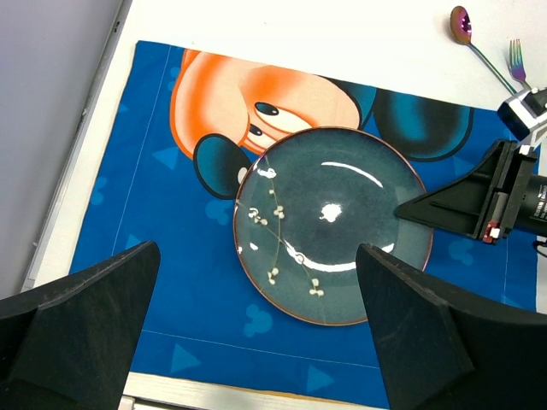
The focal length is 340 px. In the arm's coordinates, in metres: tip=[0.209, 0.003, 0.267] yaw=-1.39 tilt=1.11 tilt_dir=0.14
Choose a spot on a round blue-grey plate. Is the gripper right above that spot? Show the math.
Round blue-grey plate: at (321, 194)
Where the gripper would land: (247, 271)
Error right in the image ≈ 0.086 m
Error up in the image ≈ 0.092 m
Image right, in the arm's axes = (cos(yaw), sin(yaw)) = (cos(-1.39), sin(-1.39)) = (0.180, -0.984)
Image up, in the arm's axes = (-sin(yaw), cos(yaw)) = (0.984, 0.180)
Move = error right * image right + error up * image up = 0.086 * (0.180, -0.984) + 0.092 * (0.984, 0.180) = (0.106, -0.068) m
Target = tip + move = (0.209, 0.003) + (0.106, -0.068) = (0.315, -0.065) m
Distance to move = sqrt(0.106^2 + (-0.068)^2) = 0.126 m
Lined up (within 0.02 m)? 0.126 >= 0.02, so no
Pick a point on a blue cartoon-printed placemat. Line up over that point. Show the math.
Blue cartoon-printed placemat: at (211, 330)
Where the gripper would land: (247, 271)
Error right in the image ≈ -0.040 m
Error up in the image ≈ -0.066 m
Image right, in the arm's axes = (cos(yaw), sin(yaw)) = (cos(-1.39), sin(-1.39)) = (0.180, -0.984)
Image up, in the arm's axes = (-sin(yaw), cos(yaw)) = (0.984, 0.180)
Move = error right * image right + error up * image up = -0.040 * (0.180, -0.984) + (-0.066) * (0.984, 0.180) = (-0.072, 0.027) m
Target = tip + move = (0.209, 0.003) + (-0.072, 0.027) = (0.137, 0.030) m
Distance to move = sqrt((-0.072)^2 + 0.027^2) = 0.077 m
Lined up before the move (within 0.02 m)? 0.077 >= 0.02, so no
